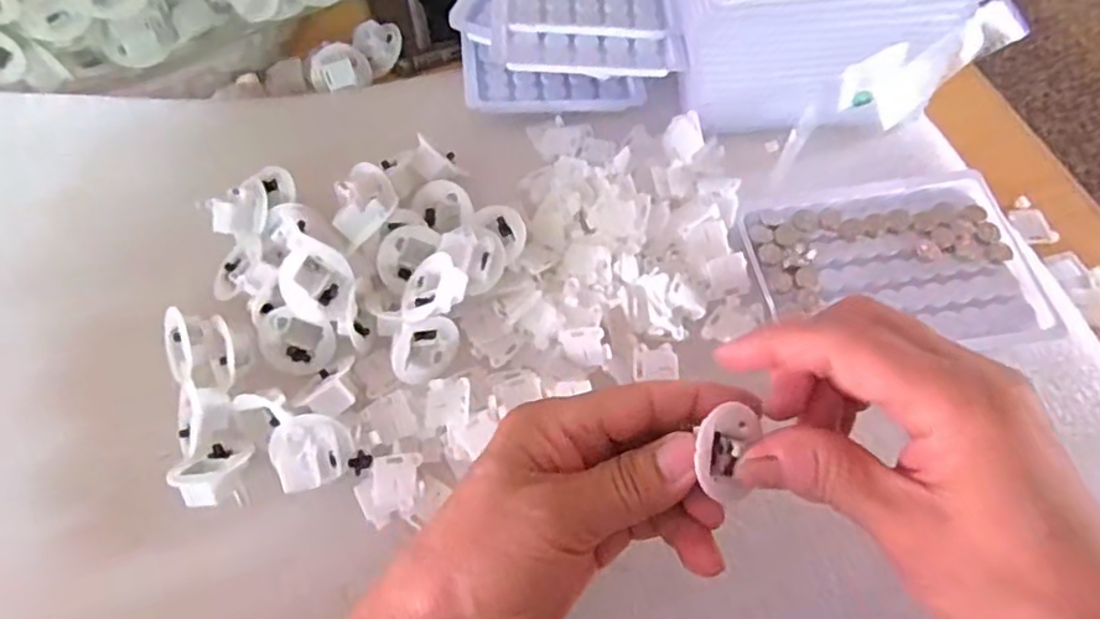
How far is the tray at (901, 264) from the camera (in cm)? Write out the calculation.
Edges: (757, 281), (1037, 258)
Physical size ≈ 13.5 cm
Size in the image = √((1037 − 757)² + (281 − 258)²) = 281 px
Focal length ≈ 690 px
Depth = focal length × physical size / size in the image = 690 × 13.5 / 281 = 33.1 cm
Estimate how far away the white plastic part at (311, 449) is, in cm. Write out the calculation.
Edges: (267, 450), (354, 450)
Physical size ≈ 3.6 cm
Size in the image = 354 − 267 = 87 px
Depth = focal length × physical size / size in the image = 690 × 3.6 / 87 = 28.6 cm
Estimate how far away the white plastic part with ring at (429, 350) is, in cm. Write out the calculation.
Edges: (390, 349), (458, 349)
Physical size ≈ 3.0 cm
Size in the image = 458 − 390 = 68 px
Depth = focal length × physical size / size in the image = 690 × 3.0 / 68 = 30.4 cm
